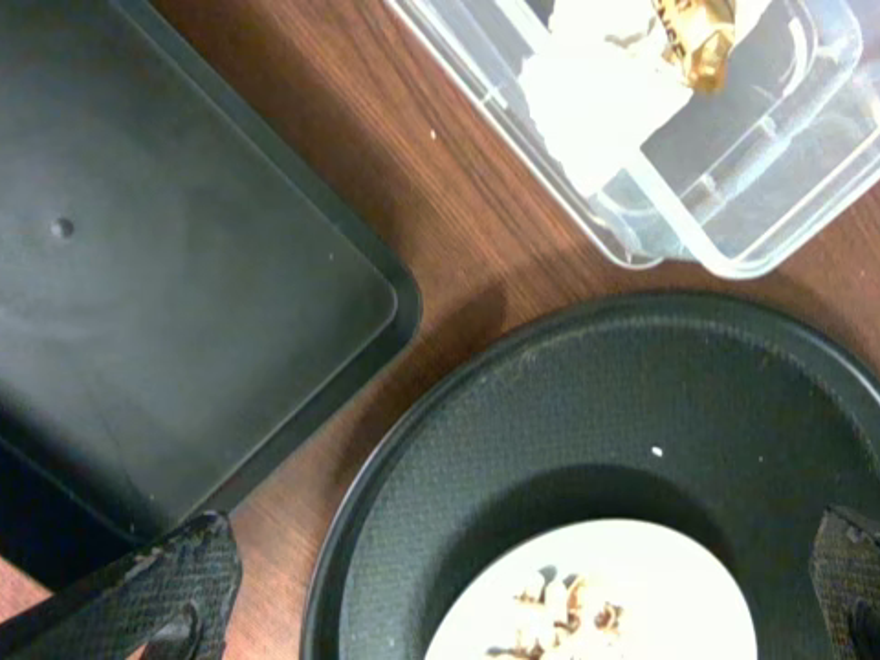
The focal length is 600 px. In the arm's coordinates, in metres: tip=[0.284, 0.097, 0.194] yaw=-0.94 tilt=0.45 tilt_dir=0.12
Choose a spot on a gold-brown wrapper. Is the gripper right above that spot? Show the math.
Gold-brown wrapper: at (695, 52)
Going straight down, the gripper lands at: (433, 372)
Offset right in the picture ~ 0.114 m
Offset up in the picture ~ 0.149 m
Picture right, in the arm's axes = (cos(yaw), sin(yaw)) = (cos(-0.94), sin(-0.94)) = (0.590, -0.808)
Picture up, in the arm's axes = (-sin(yaw), cos(yaw)) = (0.808, 0.590)
Move = offset right * picture right + offset up * picture up = 0.114 * (0.590, -0.808) + 0.149 * (0.808, 0.590) = (0.188, -0.004) m
New position = tip + move = (0.284, 0.097) + (0.188, -0.004) = (0.472, 0.093) m
Length of the move = sqrt(0.188**2 + (-0.004)**2) = 0.188 m
Lined up (within 0.02 m)? 0.188 >= 0.02, so no
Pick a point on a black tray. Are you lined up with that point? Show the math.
Black tray: at (666, 409)
Going straight down, the gripper lands at: (433, 372)
Offset right in the picture ~ 0.125 m
Offset up in the picture ~ -0.022 m
Picture right, in the arm's axes = (cos(yaw), sin(yaw)) = (cos(-0.94), sin(-0.94)) = (0.590, -0.808)
Picture up, in the arm's axes = (-sin(yaw), cos(yaw)) = (0.808, 0.590)
Move = offset right * picture right + offset up * picture up = 0.125 * (0.590, -0.808) + (-0.022) * (0.808, 0.590) = (0.056, -0.114) m
New position = tip + move = (0.284, 0.097) + (0.056, -0.114) = (0.340, -0.017) m
Length of the move = sqrt(0.056**2 + (-0.114)**2) = 0.127 m
Lined up (within 0.02 m)? 0.127 >= 0.02, so no
